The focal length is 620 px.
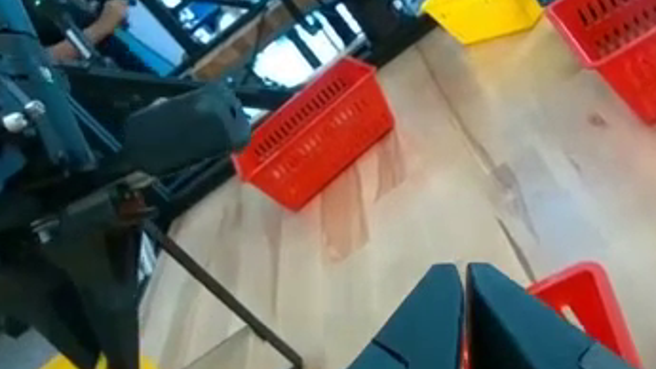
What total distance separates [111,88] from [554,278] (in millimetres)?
719

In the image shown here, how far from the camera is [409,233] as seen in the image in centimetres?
42.2

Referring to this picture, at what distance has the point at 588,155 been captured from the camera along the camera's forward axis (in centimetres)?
34.0

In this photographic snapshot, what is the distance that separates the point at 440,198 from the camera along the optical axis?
16.85 inches

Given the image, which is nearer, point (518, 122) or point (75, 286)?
point (75, 286)

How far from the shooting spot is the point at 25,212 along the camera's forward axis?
26.6 centimetres

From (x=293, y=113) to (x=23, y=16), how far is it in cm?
39.9

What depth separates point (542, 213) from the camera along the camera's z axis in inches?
12.88

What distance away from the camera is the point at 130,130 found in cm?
25.7

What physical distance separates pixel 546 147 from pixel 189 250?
0.478 metres

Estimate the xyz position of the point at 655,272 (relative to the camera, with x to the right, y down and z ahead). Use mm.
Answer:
(139, 38, 245)

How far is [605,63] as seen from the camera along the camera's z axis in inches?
12.28

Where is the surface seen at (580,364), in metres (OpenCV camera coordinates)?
(0.029, 0.020, 0.066)

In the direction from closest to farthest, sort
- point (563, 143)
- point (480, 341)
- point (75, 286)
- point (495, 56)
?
point (480, 341), point (75, 286), point (563, 143), point (495, 56)

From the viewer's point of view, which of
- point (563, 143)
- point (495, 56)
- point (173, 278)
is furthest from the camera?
point (173, 278)

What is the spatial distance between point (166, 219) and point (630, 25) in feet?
2.217

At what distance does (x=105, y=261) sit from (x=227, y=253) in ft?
1.242

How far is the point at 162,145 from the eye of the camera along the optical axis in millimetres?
255

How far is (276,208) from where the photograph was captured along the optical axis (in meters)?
0.651

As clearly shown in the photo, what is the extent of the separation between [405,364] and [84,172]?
223 millimetres

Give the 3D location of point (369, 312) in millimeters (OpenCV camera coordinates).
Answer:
(27, 79, 380)

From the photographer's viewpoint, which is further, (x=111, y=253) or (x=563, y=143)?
(x=563, y=143)

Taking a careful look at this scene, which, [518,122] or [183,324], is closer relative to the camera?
[518,122]
